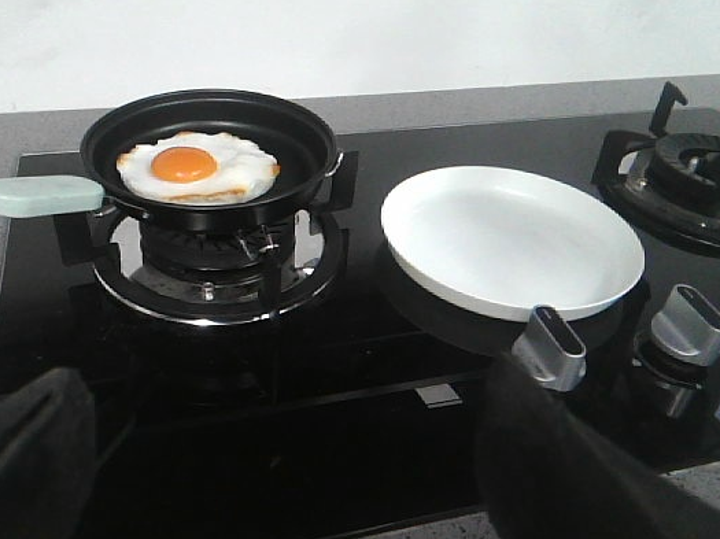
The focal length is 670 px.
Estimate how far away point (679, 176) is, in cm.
55.6
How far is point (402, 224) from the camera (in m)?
0.509
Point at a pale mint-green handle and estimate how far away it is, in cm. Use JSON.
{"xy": [30, 195], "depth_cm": 33.0}
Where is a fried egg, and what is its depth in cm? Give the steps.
Pixel: (191, 168)
Opposite edges: (117, 168), (279, 168)
Size in the image = 279 − 117 = 162 px
Real size ≈ 10.6 cm
Depth = focal length × real size / size in the image = 670 × 10.6 / 162 = 43.8 cm
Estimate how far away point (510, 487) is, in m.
0.099
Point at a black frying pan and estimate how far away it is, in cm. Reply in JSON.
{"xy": [292, 133], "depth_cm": 48.3}
